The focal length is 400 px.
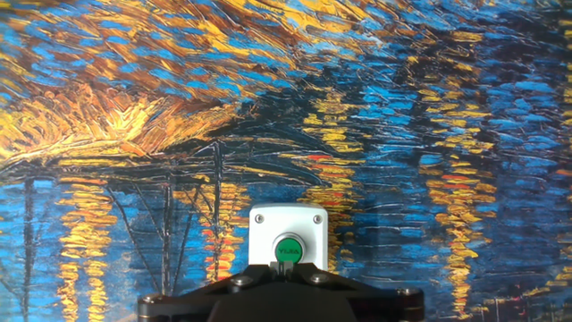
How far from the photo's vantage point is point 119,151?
1.374 ft

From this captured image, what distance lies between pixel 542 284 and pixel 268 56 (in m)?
0.371

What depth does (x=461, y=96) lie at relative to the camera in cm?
42.7

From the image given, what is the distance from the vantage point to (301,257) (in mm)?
340

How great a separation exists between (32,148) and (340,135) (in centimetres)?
31.9

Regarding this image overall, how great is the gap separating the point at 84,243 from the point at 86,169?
0.076m

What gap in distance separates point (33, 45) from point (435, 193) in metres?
0.446

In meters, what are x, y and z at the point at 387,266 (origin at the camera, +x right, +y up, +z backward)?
(0.102, -0.113, -0.418)

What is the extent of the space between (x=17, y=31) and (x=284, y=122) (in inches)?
11.59

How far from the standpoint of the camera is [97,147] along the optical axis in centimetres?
41.9

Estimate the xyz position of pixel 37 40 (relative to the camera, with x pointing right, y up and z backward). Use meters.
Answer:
(-0.261, 0.121, -0.421)

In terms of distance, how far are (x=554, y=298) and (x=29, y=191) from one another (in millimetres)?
554

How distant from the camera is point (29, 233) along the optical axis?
0.414m

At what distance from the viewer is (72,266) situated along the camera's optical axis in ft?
1.358

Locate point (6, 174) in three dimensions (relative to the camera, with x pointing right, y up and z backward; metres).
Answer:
(-0.290, -0.018, -0.416)

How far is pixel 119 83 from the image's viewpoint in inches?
16.60

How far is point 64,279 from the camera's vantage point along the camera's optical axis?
413 millimetres

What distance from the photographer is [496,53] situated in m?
0.428
